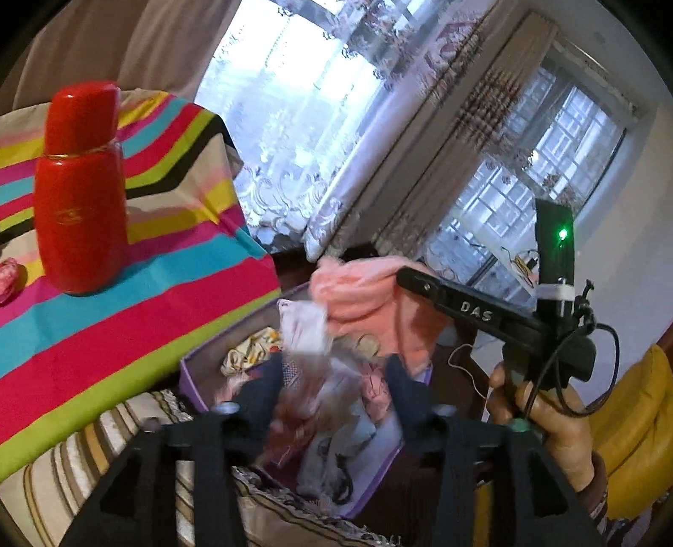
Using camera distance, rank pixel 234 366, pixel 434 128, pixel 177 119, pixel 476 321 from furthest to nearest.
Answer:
pixel 434 128 → pixel 177 119 → pixel 234 366 → pixel 476 321

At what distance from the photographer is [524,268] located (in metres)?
1.20

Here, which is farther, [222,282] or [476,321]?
[222,282]

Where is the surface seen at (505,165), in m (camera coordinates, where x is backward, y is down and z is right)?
(-1.380, -0.741, 1.132)

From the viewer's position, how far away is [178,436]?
5.8 centimetres

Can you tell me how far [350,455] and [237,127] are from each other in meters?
0.90

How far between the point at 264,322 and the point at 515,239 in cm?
187.1

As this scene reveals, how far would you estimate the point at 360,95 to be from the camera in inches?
37.51

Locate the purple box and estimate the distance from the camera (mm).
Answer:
[198, 369], 249 mm

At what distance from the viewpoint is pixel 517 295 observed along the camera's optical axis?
4.885ft

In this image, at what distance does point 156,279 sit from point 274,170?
0.85 meters

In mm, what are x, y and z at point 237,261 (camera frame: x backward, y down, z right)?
(-368, -19, -147)

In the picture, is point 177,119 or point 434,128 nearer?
point 177,119

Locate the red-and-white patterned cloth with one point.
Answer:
[303,378]

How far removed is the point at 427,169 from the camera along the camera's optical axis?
4.894 ft

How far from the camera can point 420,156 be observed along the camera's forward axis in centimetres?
135.7

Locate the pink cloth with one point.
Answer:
[371, 293]

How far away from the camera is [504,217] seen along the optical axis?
63.35 inches

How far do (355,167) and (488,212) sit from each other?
1.19 meters

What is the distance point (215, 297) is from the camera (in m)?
0.31
